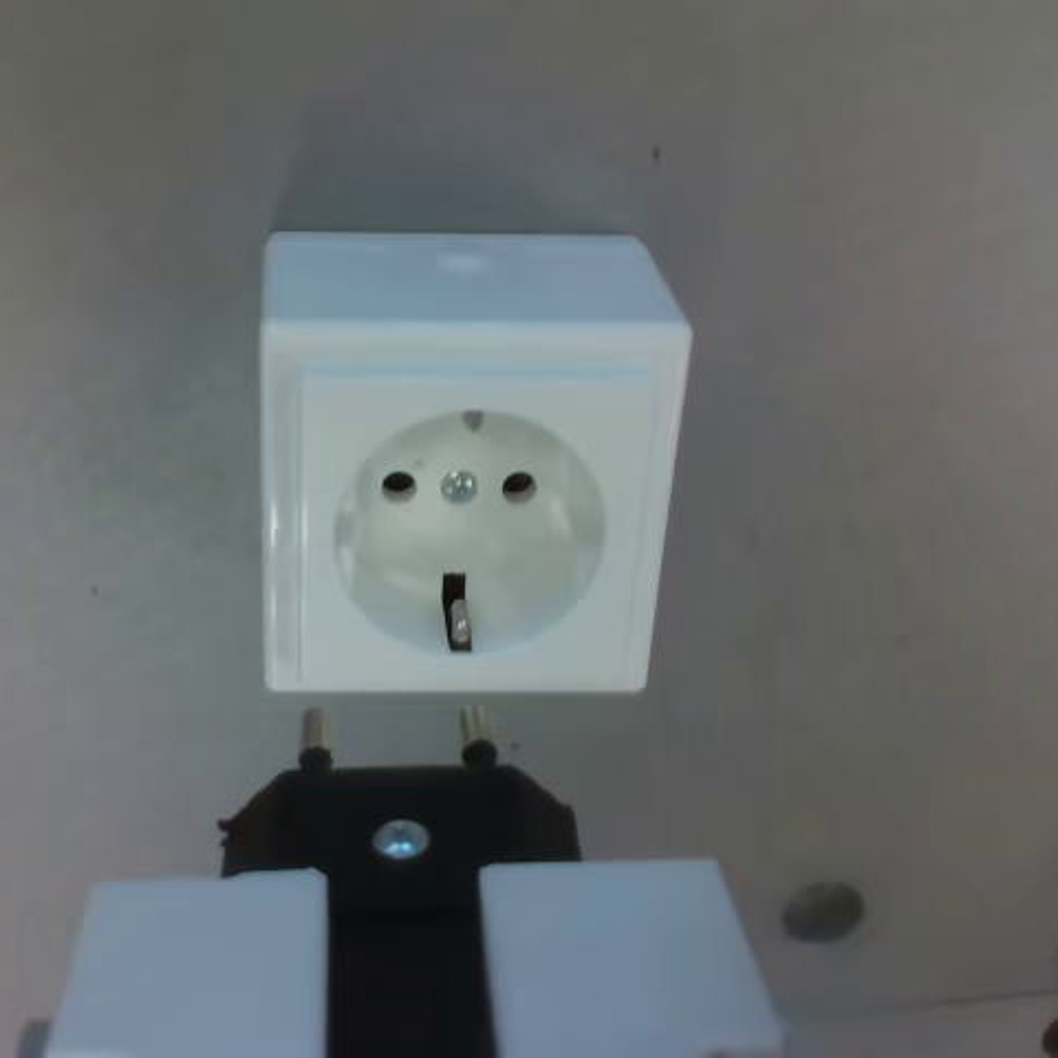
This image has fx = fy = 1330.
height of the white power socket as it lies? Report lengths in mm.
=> 53 millimetres
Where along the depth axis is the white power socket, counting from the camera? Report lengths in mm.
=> 203 millimetres
